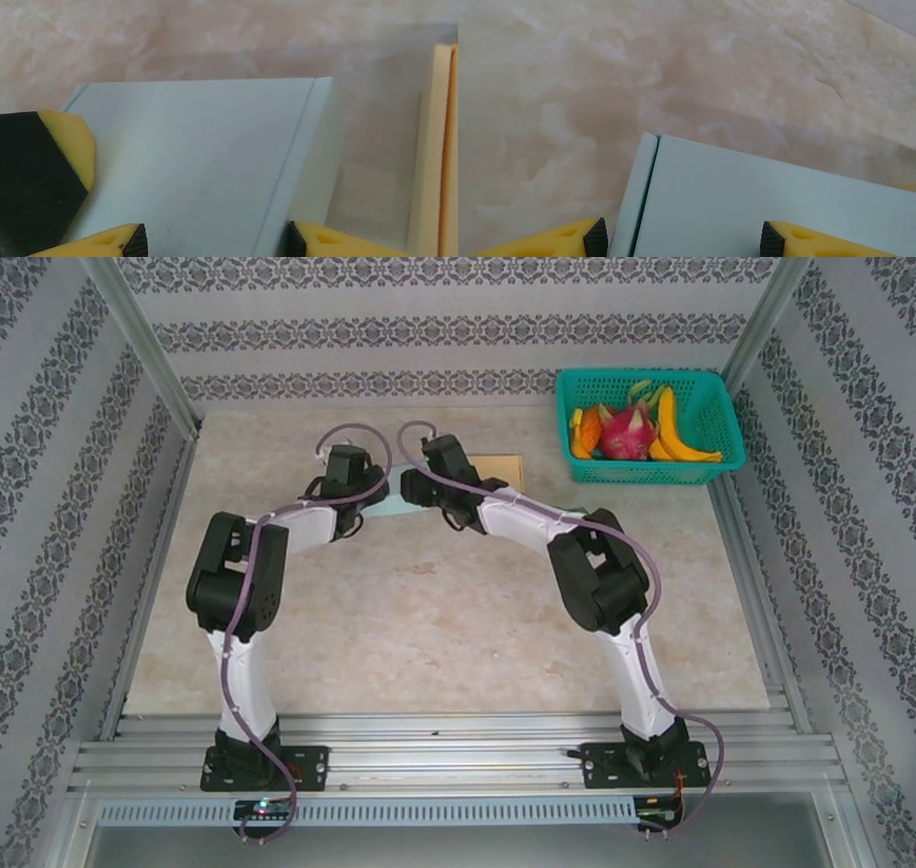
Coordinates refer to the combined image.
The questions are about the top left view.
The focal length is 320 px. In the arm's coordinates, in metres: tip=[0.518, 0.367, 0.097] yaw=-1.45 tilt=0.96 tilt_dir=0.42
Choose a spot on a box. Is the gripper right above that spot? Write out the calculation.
Box: at (196, 164)
Going straight down, the gripper lands at: (217, 240)
Error right in the picture ≈ -0.010 m
Error up in the picture ≈ 0.025 m
Picture right, in the arm's axes = (cos(yaw), sin(yaw)) = (cos(-1.45), sin(-1.45)) = (0.121, -0.993)
Picture up, in the arm's axes = (-sin(yaw), cos(yaw)) = (0.993, 0.121)
Move = error right × picture right + error up × picture up = -0.010 × (0.121, -0.993) + 0.025 × (0.993, 0.121) = (0.024, 0.013) m
Target = tip + move = (0.518, 0.367) + (0.024, 0.013) = (0.542, 0.380) m
Length of the move = √(0.024² + 0.013²) = 0.027 m
Lined up (within 0.02 m)? 0.027 ≥ 0.02, so no
